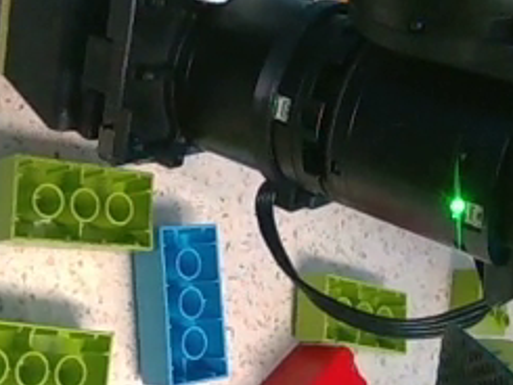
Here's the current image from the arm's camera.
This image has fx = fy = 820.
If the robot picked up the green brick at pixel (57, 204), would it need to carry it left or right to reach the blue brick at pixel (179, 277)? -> right
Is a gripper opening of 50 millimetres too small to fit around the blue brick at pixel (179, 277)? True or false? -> false
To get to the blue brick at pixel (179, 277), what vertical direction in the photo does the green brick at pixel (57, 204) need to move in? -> down
